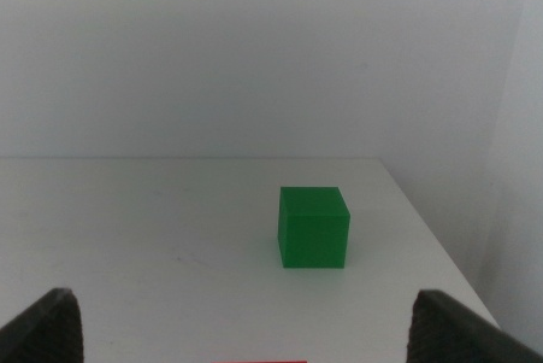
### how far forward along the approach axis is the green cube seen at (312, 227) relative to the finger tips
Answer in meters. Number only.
0.294

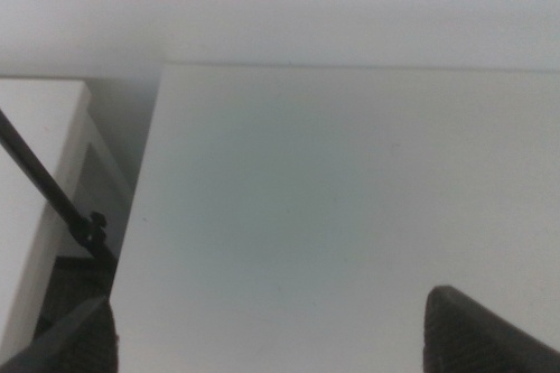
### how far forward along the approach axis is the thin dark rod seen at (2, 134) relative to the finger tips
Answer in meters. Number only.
0.356

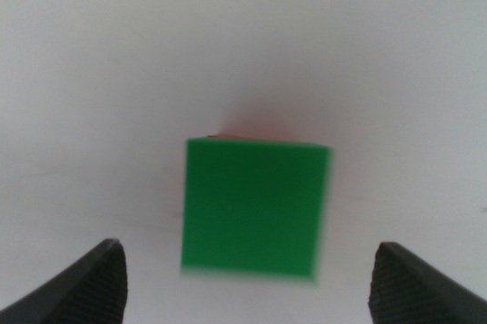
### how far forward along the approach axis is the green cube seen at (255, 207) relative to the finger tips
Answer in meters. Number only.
0.043

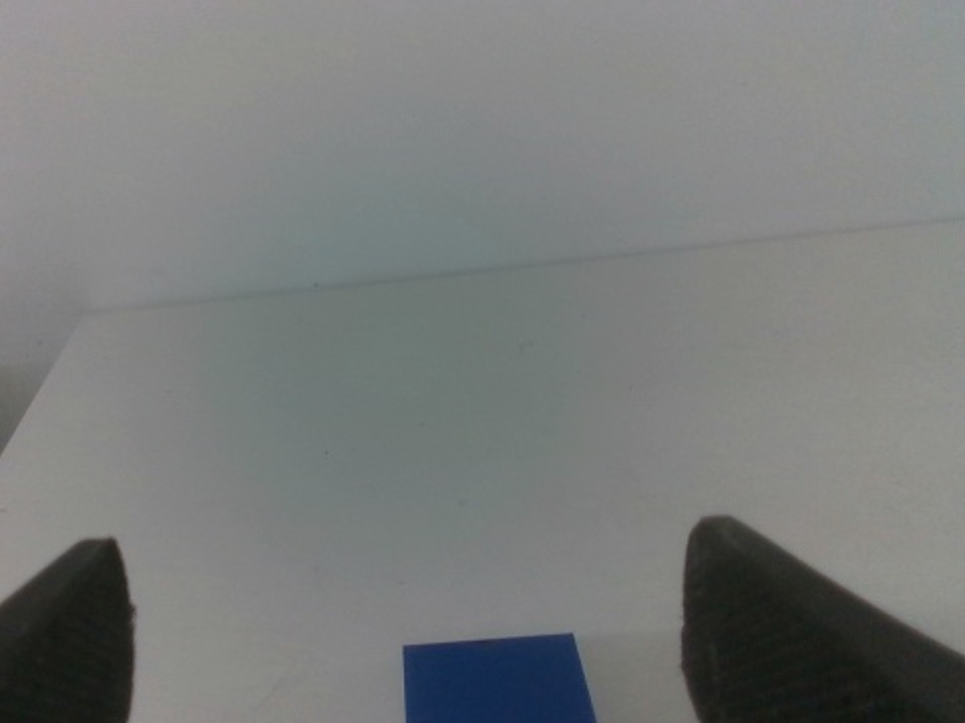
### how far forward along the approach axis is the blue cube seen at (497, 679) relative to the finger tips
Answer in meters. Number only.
0.106

